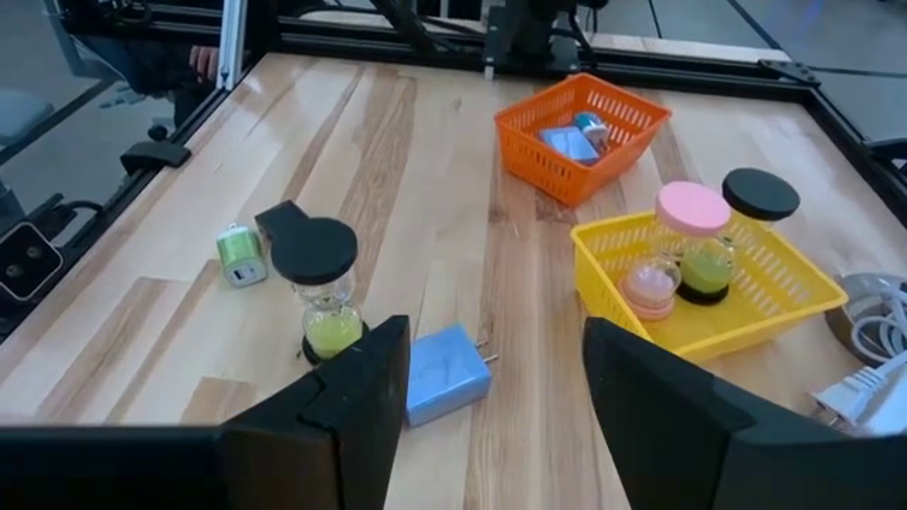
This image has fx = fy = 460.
Toward which side of the frame must the light-blue block at x=448, y=370 be moved to get to the black lid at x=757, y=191? Say left or right.
=> right
Moving the light-blue block at x=448, y=370 toward the yellow basket at x=782, y=291: is that a move to the left or to the right in this view?
=> right
If the gripper moves 0.4 m straight forward, do its fingertips overshoot the position level with the yellow basket at x=782, y=291?
=> Yes.
in the photo, does the yellow basket at x=782, y=291 have to go down or up to get to the light-blue block at x=448, y=370?
=> down
In the image, is the light-blue block at x=448, y=370 down or up with respect to the black lid?
=> down
Would a 0.3 m forward shift leave the gripper's fingertips beyond the black lid?
=> Yes.
